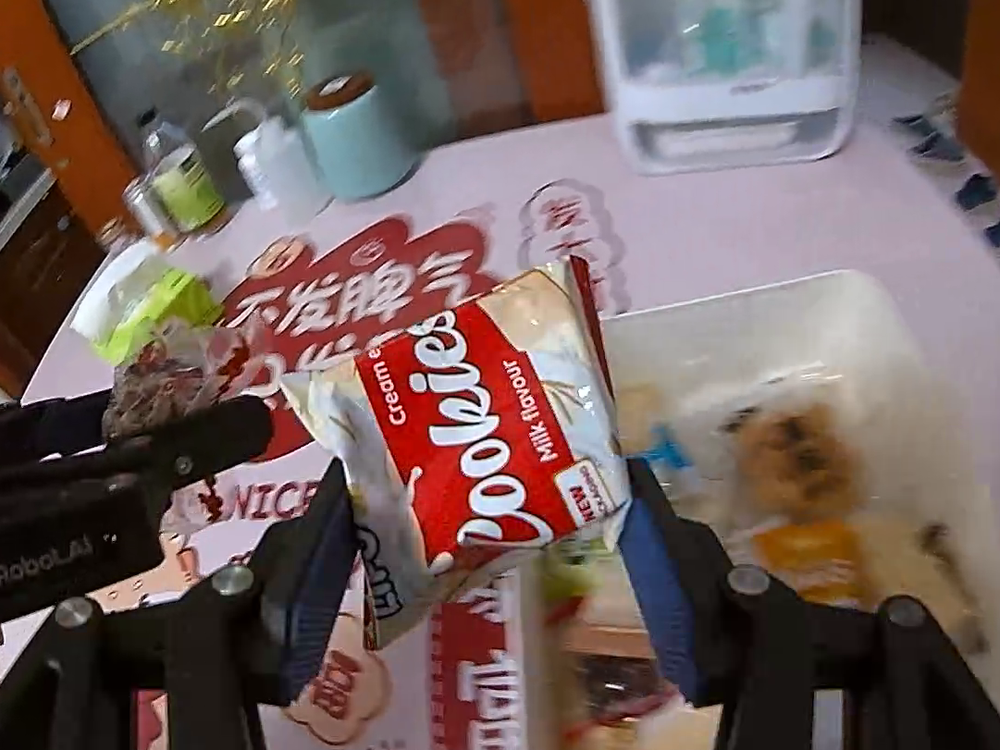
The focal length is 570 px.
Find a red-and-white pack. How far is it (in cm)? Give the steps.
Location: (468, 430)
Edges: (421, 324), (520, 554)
Span in pixels = sqrt((520 - 421)^2 + (554 - 324)^2) = 250 px
True span: about 5.1 cm
Distance from the camera = focal length * true span / span in pixels = 570 * 5.1 / 250 = 11.6 cm
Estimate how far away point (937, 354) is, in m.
0.333
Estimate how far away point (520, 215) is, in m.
0.560
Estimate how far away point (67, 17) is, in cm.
54.1
